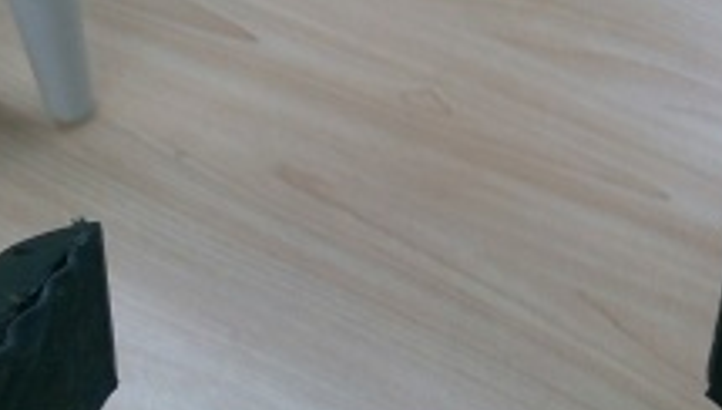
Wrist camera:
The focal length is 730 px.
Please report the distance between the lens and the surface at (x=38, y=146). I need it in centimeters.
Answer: The surface at (x=38, y=146) sits about 25.6 centimeters away.
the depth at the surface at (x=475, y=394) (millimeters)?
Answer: It's roughly 236 millimeters from the lens.
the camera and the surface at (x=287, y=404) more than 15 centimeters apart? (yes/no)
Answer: Yes
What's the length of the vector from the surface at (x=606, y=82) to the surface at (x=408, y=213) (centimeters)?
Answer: I get 11.7 centimeters.
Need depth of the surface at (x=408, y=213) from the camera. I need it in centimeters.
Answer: The surface at (x=408, y=213) sits about 26.7 centimeters away.
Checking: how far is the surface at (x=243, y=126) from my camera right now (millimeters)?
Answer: About 275 millimeters.
